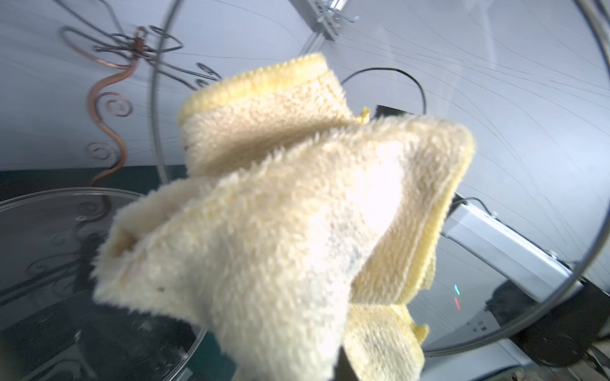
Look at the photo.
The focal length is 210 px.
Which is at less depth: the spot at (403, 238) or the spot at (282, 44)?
spot at (403, 238)
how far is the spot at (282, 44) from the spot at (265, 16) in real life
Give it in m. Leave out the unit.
0.107
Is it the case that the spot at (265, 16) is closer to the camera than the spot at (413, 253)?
No
